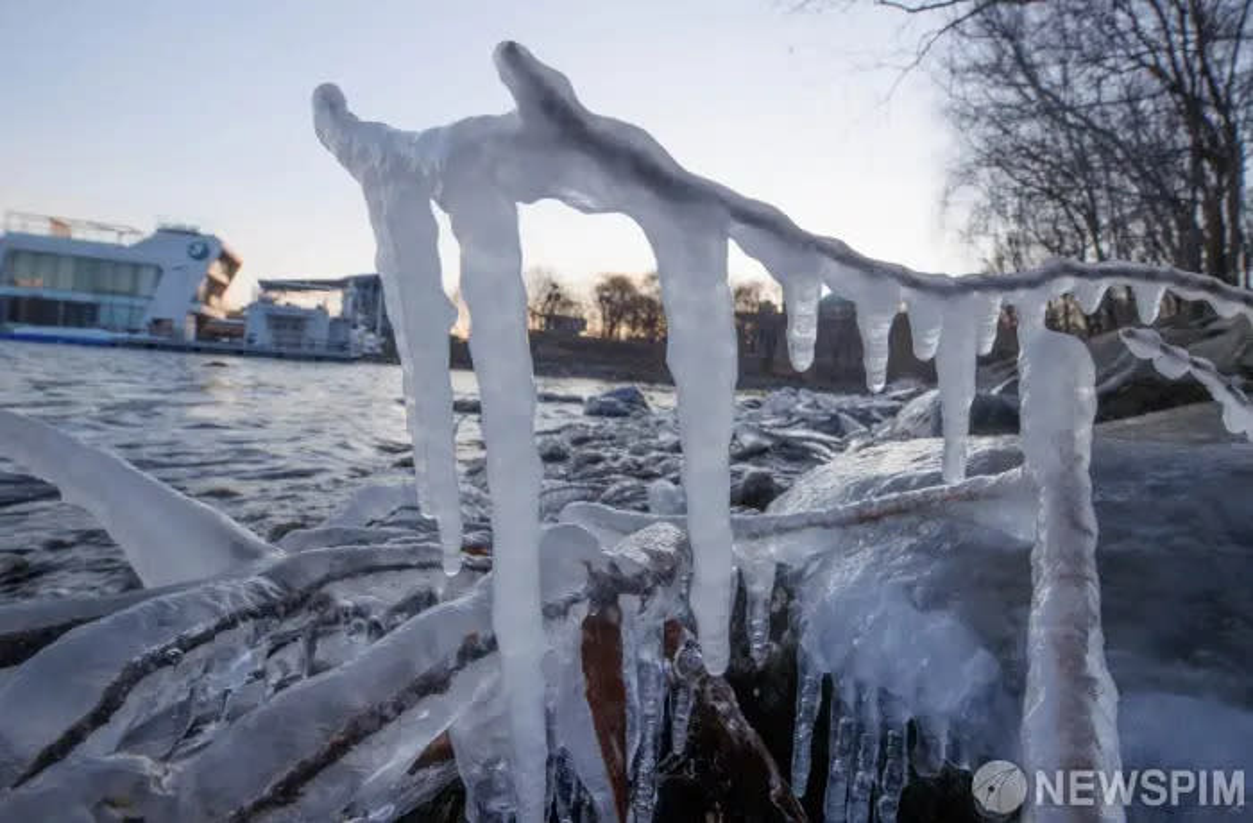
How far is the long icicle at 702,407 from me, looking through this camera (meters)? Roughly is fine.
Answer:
0.48 meters from the camera.
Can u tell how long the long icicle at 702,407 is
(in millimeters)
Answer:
It's about 260 millimeters long.
